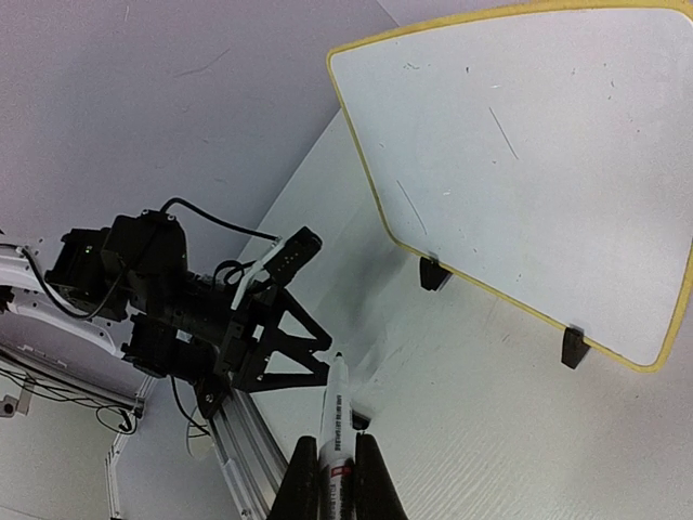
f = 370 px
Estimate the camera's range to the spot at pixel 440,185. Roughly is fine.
27 centimeters
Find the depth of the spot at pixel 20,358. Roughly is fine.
56 centimeters
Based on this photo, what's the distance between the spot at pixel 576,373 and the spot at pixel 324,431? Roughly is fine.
22 centimeters
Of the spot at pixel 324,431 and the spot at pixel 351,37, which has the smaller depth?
the spot at pixel 324,431
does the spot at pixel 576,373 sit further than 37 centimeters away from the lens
nope
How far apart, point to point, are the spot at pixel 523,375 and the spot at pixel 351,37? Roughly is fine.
73 centimeters
